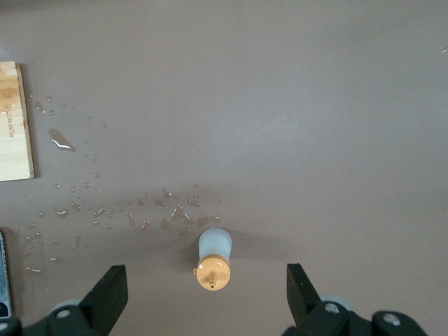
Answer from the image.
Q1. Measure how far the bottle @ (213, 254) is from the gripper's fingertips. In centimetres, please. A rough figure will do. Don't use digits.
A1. twenty-nine centimetres

